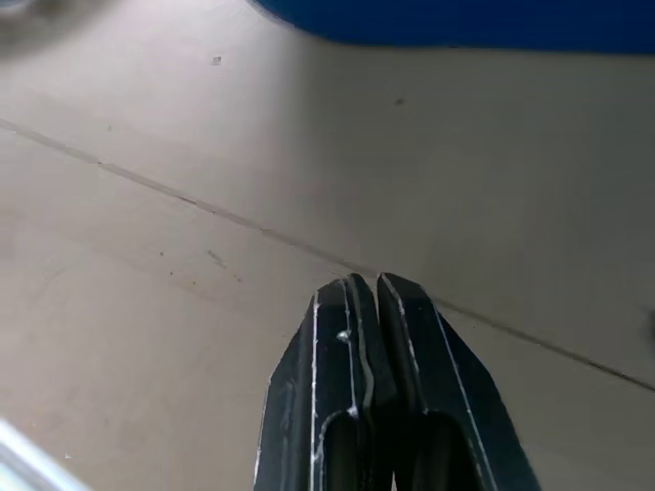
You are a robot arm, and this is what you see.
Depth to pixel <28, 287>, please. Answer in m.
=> Estimated at 0.149 metres.
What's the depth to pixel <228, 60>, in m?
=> Around 0.180 metres.
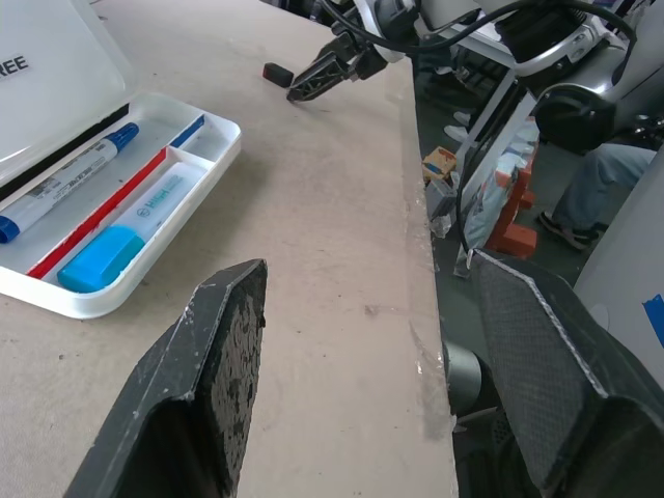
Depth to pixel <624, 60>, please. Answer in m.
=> Estimated at 0.303 metres.
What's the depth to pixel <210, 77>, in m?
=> Around 0.387 metres.
